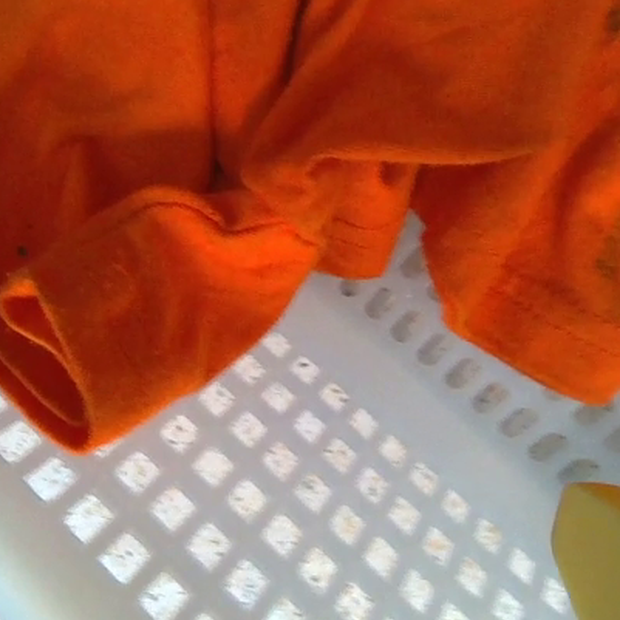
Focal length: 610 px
To reach the cloth located at (110,124), the hand has to go left.
The approach depth from the fingertips to the cloth located at (110,124) is about 6.7 cm.
Measured in the wrist cam image, the cloth located at (110,124)'s vertical distance from the end effector's aim line is 4.6 cm up.
